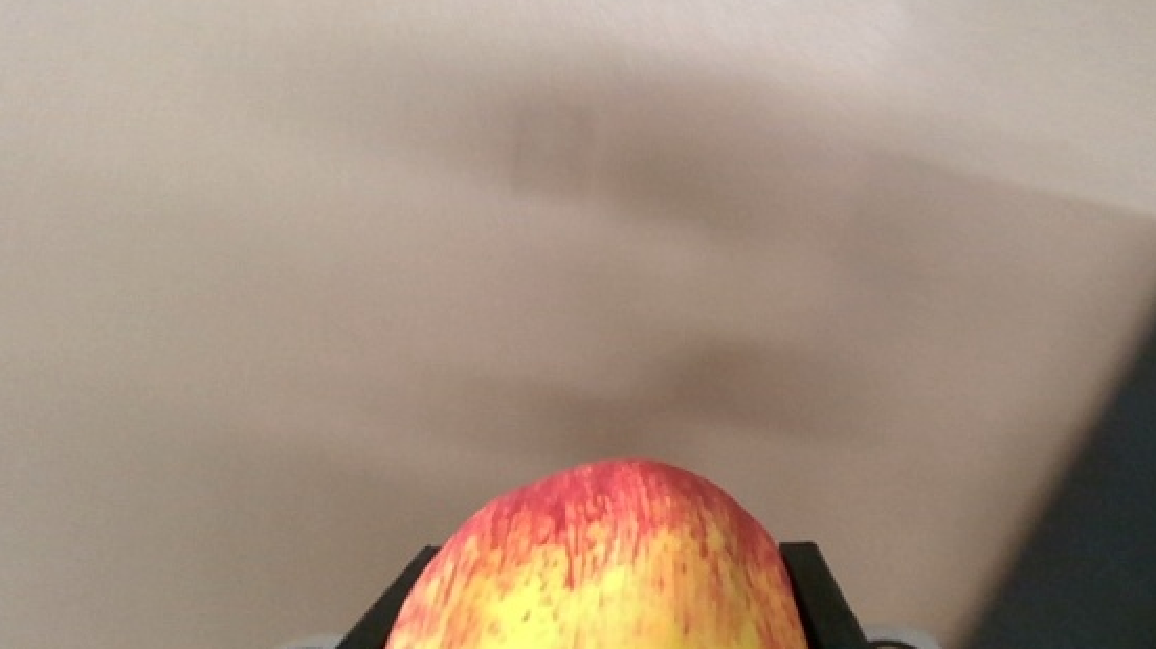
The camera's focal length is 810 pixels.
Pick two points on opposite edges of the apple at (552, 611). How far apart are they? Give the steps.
Physical size ≈ 5.8 cm
Edge pixels: (401, 611), (796, 611)
Apparent size = 796 − 401 = 395 px
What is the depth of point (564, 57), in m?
0.235
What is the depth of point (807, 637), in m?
0.127
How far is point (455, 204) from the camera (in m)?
0.247
